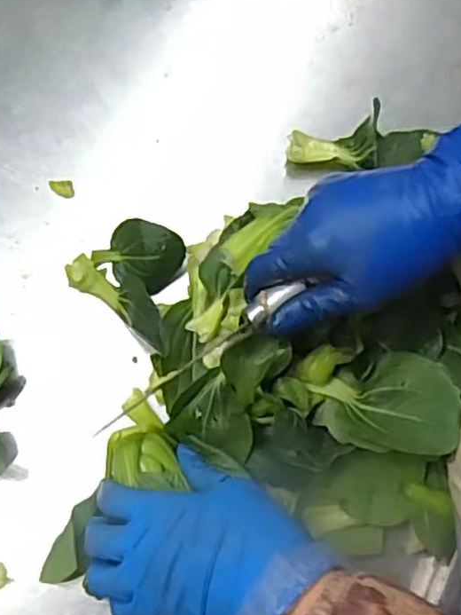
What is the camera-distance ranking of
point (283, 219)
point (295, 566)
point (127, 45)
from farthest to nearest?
point (127, 45)
point (283, 219)
point (295, 566)

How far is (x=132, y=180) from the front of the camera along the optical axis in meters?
0.478

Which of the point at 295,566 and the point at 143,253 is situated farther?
the point at 143,253

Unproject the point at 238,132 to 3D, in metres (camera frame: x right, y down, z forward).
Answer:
(0.004, -0.129, 0.498)

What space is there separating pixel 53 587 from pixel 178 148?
12.48 inches

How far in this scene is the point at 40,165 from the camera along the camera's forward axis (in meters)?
0.477

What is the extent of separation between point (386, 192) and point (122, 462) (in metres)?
0.210

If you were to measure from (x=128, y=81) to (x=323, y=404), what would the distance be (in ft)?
0.931

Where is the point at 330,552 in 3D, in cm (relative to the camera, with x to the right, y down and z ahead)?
(4.8, 12.1, 32.6)

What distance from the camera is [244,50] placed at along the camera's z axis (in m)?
0.521

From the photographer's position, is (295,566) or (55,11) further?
(55,11)

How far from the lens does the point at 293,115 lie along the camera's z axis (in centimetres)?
50.5

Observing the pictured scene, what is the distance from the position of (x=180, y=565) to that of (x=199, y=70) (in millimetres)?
363

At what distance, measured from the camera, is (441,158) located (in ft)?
1.159

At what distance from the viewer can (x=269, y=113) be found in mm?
503

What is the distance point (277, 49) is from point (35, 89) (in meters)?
0.188

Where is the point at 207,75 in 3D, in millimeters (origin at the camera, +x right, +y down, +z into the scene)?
(-19, -177, 513)

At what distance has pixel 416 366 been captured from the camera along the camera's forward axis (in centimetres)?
40.3

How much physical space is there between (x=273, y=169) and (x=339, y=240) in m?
0.165

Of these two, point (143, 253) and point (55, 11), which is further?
point (55, 11)

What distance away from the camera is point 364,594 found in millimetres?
308

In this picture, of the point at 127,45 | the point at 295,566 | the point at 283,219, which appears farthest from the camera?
the point at 127,45

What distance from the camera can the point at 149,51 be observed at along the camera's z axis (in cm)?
51.0
